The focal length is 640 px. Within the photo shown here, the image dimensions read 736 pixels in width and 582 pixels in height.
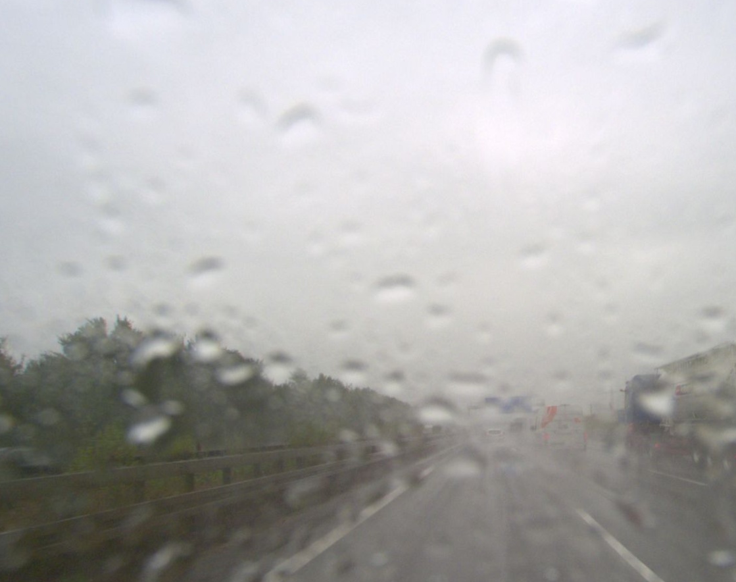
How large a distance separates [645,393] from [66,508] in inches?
953

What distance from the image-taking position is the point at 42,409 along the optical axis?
45158 millimetres

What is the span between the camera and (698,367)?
18.9 metres

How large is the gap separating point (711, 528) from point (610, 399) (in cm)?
5699

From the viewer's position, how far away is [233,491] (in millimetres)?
9955

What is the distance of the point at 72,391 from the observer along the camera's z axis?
158 ft

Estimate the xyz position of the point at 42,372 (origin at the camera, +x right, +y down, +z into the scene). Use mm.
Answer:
(-21600, 6062, 48120)

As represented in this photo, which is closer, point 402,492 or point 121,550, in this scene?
point 121,550

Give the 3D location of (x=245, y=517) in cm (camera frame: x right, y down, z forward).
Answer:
(-195, 368, 1047)

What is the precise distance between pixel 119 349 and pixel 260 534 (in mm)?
48846

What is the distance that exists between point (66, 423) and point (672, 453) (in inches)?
1606

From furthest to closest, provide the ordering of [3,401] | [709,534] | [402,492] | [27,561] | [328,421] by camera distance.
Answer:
[3,401], [328,421], [402,492], [709,534], [27,561]

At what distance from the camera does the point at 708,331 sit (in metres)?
15.7

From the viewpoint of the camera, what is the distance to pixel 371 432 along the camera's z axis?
25306 mm

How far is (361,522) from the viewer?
10.3 m

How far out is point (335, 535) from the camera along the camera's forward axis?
29.4ft

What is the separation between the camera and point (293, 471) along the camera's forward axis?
15.4 m

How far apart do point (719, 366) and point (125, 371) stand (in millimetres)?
49412

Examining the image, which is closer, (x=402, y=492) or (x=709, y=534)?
(x=709, y=534)

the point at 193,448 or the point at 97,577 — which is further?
the point at 193,448

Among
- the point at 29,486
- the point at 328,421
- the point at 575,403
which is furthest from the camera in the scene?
the point at 575,403

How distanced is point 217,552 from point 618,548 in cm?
514

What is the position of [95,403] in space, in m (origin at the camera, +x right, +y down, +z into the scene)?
(-18.78, 8.29, 48.77)
